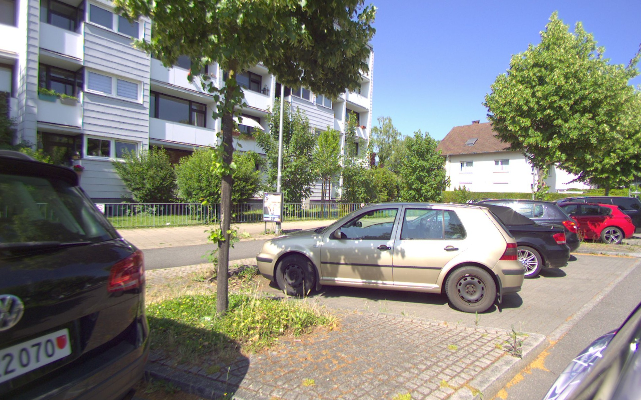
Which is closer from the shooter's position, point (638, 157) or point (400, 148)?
point (638, 157)

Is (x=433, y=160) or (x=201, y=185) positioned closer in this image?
(x=201, y=185)

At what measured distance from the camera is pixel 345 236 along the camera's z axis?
16.3 feet

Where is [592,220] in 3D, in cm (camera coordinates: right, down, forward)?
(954, 68, 1181)

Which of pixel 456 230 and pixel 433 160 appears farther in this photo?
pixel 433 160

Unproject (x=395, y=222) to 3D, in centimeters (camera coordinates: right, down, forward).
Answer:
(107, 31, 478)

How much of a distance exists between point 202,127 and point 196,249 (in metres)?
11.2

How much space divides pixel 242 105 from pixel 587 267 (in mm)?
8173

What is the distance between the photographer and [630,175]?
17.7 m

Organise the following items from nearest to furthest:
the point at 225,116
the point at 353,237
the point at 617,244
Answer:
the point at 225,116
the point at 353,237
the point at 617,244

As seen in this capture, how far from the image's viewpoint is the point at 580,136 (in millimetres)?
9851

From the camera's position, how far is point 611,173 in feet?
57.7

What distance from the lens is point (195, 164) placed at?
1280 centimetres

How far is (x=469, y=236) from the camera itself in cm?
454

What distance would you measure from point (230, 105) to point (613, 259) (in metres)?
9.99

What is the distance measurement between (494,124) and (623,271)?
20.1ft

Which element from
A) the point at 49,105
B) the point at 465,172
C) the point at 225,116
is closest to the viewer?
the point at 225,116

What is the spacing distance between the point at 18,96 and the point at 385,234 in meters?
15.4

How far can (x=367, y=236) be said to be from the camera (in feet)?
15.8

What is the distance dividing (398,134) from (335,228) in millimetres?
63402

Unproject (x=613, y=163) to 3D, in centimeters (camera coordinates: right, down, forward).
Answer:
(1498, -181, 1722)

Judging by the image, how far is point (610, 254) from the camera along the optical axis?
30.5 ft

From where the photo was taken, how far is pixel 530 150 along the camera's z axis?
10.9 m
